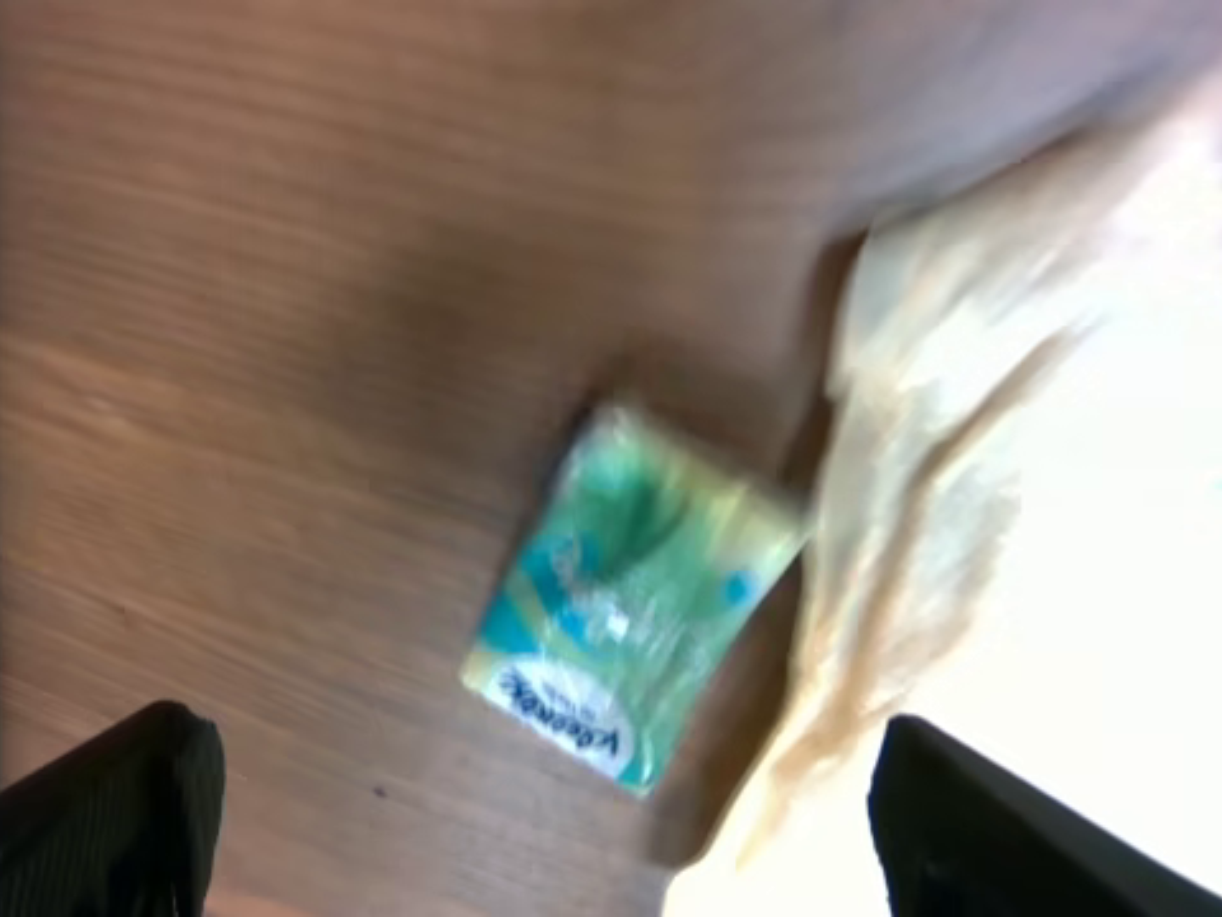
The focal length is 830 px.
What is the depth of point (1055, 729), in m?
0.15
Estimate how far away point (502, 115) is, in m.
0.18
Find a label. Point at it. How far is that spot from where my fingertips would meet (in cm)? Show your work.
Where the fingertips would meet: pixel (527, 754), depth: about 9.5 cm
Label: pixel (546, 691), depth: about 18.1 cm
Ahead = object depth - fingertip depth = 18.1 - 9.5 = 8.6 cm
Right of the fingertips: about 0.3 cm
Down from the fingertips: about 1.6 cm
Distance = sqrt(ahead^2 + right^2 + down^2) = sqrt(8.6^2 + 0.3^2 + 1.6^2) = 8.8 cm
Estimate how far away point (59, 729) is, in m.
0.26
